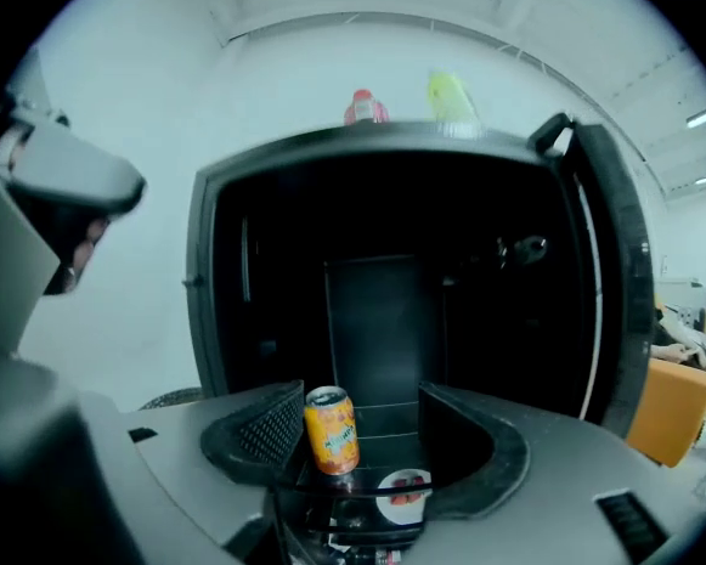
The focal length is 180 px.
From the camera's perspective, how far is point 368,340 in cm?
42.0

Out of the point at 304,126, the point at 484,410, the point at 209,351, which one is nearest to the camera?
the point at 484,410

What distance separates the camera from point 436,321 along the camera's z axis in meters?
0.40

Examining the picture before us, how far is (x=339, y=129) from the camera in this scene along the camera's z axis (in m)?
0.13

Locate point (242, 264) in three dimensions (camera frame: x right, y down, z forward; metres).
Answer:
(-0.107, -0.018, 0.163)

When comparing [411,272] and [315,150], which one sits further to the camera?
[411,272]

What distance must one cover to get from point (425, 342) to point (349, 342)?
0.602 feet

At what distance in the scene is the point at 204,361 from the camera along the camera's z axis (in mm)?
126

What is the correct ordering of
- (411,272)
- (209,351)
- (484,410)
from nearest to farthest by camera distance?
1. (484,410)
2. (209,351)
3. (411,272)

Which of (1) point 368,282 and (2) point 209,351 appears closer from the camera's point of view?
(2) point 209,351

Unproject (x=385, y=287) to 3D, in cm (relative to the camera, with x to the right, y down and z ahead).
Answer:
(7.7, 1.1, 42.3)

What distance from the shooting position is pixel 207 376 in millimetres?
125

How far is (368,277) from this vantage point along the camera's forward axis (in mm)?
429

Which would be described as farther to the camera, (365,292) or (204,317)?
(365,292)

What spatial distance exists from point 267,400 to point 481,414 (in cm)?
7.8

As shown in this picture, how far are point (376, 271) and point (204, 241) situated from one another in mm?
344

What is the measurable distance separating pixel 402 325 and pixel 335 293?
175 millimetres

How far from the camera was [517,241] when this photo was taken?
157 mm

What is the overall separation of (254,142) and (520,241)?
0.80m

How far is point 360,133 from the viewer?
0.13 meters

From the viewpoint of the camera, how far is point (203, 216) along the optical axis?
139mm

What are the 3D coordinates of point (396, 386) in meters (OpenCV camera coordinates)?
(0.107, 0.256, 0.403)

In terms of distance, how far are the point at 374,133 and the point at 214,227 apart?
0.508 feet
